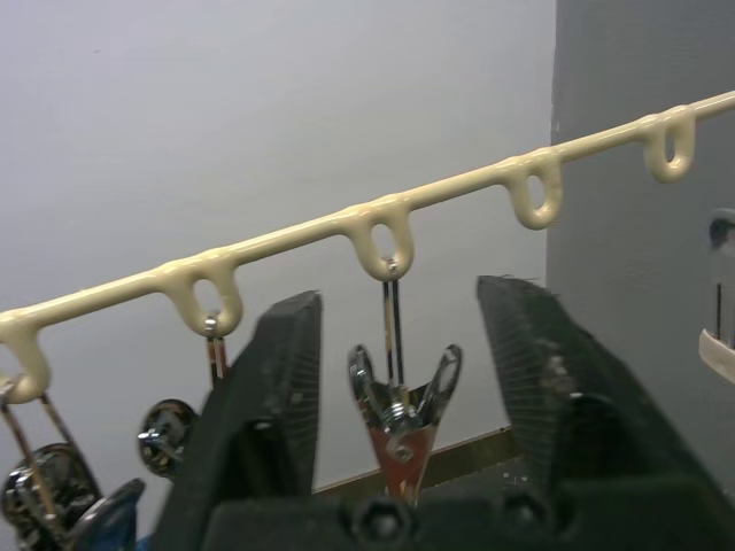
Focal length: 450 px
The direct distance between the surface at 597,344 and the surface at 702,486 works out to 25 millimetres.
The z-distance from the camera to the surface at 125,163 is 633 millimetres.
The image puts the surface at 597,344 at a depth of 73 millimetres.
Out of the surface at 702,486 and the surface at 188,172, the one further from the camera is the surface at 188,172.
